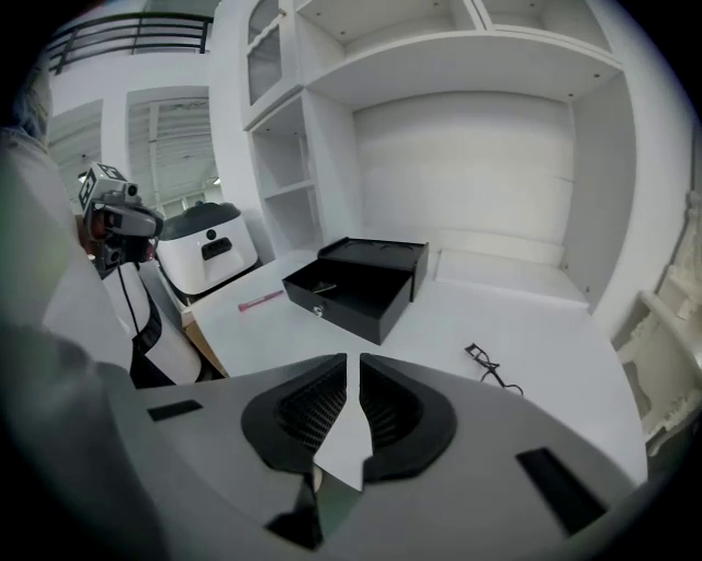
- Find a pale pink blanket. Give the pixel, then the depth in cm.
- no pale pink blanket in view
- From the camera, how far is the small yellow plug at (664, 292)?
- not in view
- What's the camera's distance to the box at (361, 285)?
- approximately 37.2 cm
